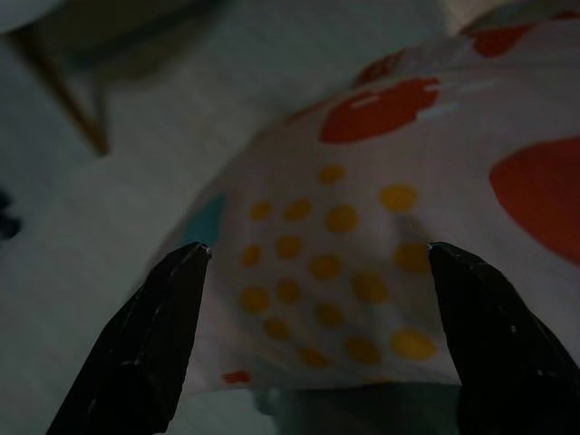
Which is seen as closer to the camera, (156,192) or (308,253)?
(308,253)

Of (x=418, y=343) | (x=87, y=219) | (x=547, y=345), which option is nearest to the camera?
(x=547, y=345)

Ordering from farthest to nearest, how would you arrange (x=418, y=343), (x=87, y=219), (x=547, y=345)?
1. (x=87, y=219)
2. (x=418, y=343)
3. (x=547, y=345)

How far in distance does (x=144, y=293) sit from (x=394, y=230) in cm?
9.8

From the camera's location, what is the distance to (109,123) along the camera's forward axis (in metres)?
0.554

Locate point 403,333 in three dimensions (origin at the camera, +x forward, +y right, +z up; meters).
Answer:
(0.138, 0.041, -0.044)

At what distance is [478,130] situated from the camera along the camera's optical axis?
152mm

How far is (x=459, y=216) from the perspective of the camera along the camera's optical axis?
138mm

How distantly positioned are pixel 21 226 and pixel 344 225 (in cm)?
55.5

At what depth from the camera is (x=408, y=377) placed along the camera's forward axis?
14.4 centimetres

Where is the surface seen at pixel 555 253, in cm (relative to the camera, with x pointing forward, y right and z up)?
(12.0, 8.5, -1.2)

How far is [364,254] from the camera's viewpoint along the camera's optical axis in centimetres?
15.0

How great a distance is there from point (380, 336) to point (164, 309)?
94 millimetres

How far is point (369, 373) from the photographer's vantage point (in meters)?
0.153

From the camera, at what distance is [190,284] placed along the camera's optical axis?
0.320 feet

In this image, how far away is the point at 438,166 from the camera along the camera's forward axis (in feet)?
0.493

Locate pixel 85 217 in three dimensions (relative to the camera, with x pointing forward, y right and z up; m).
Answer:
(0.545, -0.309, -0.003)

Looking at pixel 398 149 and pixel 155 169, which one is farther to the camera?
pixel 155 169

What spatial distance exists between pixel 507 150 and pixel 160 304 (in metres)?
0.133

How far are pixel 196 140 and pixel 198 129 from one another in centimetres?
1.8

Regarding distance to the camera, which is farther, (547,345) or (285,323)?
(285,323)

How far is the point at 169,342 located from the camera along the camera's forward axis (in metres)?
0.080
